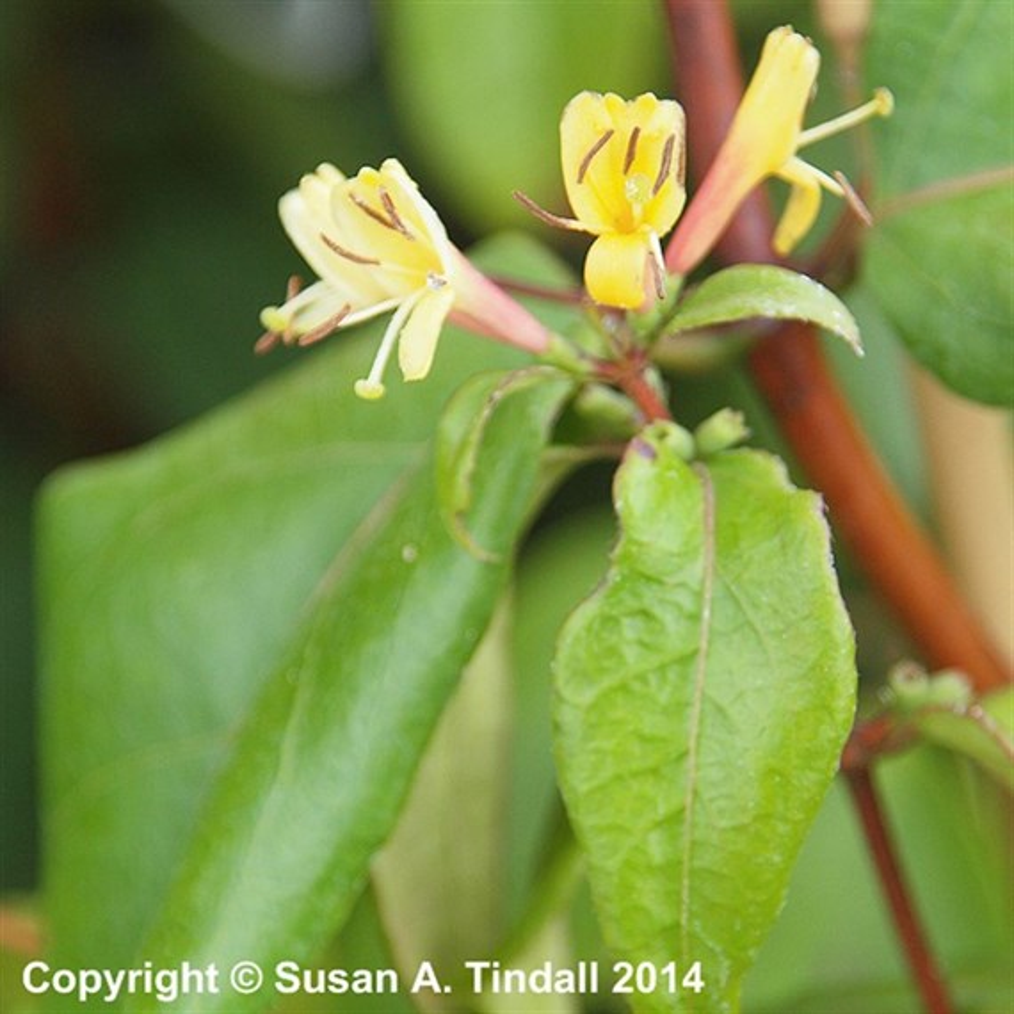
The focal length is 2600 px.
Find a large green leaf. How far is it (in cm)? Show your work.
Location: (201, 609)
Edge pixels: (52, 940), (511, 241)
Size in pixels = √((511 - 52)² + (940 - 241)²) = 836 px
Real size ≈ 7.0 cm
Distance = focal length · real size / size in pixels = 2600 · 7.0 / 836 = 21.8 cm
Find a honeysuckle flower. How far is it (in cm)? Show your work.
Location: (385, 273)
Edge pixels: (281, 212), (541, 351)
Size in pixels = √((541 - 281)² + (351 - 212)²) = 295 px
Real size ≈ 2.0 cm
Distance = focal length · real size / size in pixels = 2600 · 2.0 / 295 = 17.6 cm
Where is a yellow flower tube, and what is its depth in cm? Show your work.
Location: (767, 152)
Edge pixels: (685, 273), (819, 54)
Size in pixels = √((819 - 685)² + (273 - 54)²) = 257 px
Real size ≈ 1.8 cm
Distance = focal length · real size / size in pixels = 2600 · 1.8 / 257 = 18.2 cm
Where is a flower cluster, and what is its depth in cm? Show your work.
Location: (600, 193)
Edge pixels: (264, 315), (888, 107)
Size in pixels = √((888 - 264)² + (315 - 107)²) = 658 px
Real size ≈ 4.5 cm
Distance = focal length · real size / size in pixels = 2600 · 4.5 / 658 = 17.8 cm
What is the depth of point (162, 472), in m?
0.232
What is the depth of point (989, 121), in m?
0.196
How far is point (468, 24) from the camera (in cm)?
27.7
